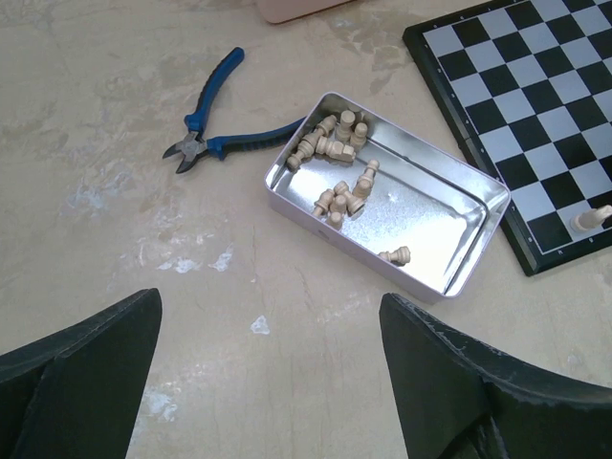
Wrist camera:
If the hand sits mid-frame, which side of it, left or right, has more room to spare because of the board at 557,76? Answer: left
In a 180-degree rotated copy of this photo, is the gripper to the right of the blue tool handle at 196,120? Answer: no
